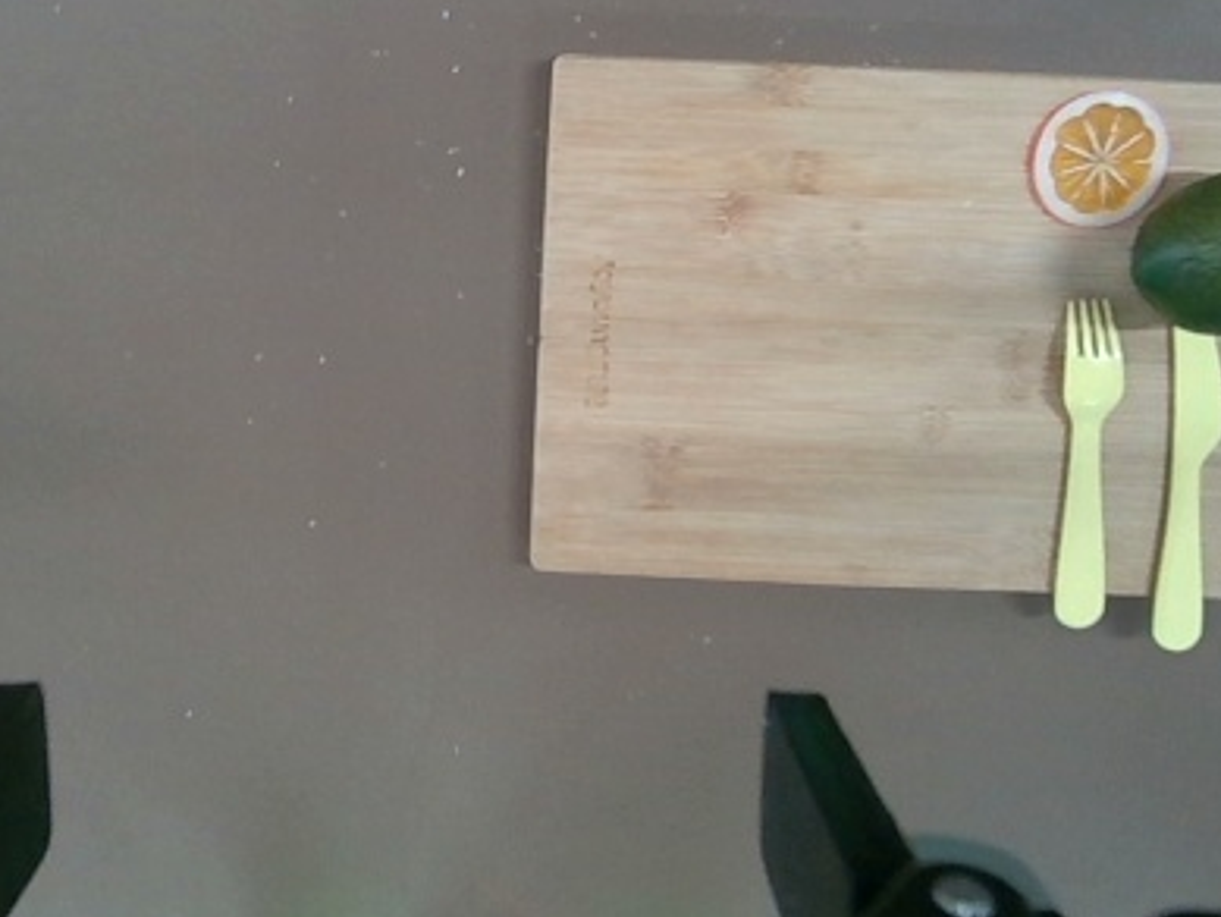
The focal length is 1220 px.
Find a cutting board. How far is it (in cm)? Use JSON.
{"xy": [808, 287], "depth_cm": 53.1}
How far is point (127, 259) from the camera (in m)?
0.553
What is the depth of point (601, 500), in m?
0.560
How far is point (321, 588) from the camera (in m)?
0.591
